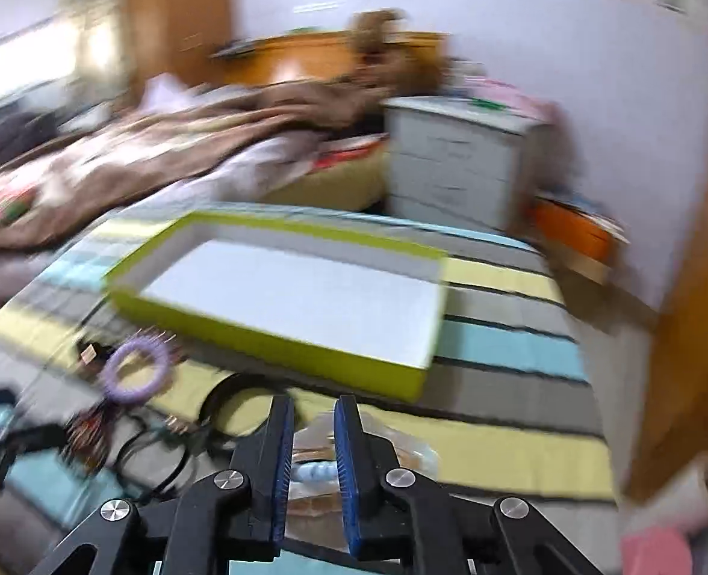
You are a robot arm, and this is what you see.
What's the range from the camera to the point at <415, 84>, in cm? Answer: 116.7 centimeters
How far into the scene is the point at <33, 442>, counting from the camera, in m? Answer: 0.122 meters
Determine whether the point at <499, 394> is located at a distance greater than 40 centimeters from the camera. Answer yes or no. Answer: no
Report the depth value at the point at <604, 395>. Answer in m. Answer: 0.848 meters
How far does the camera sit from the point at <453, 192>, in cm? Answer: 102.0 centimeters
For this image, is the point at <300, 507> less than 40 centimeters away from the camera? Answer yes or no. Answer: yes
